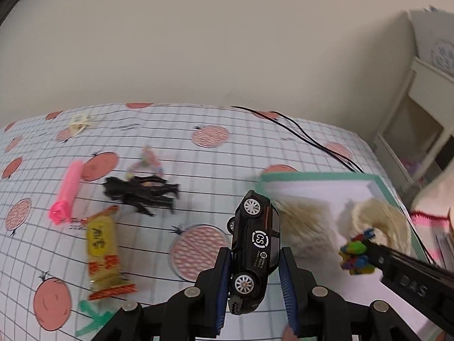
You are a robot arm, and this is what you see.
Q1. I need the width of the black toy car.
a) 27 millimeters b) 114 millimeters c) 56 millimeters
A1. a) 27 millimeters

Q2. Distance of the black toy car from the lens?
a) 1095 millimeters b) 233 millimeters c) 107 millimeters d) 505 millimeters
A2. c) 107 millimeters

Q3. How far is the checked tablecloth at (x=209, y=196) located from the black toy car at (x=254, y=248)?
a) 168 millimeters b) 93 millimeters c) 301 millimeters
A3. a) 168 millimeters

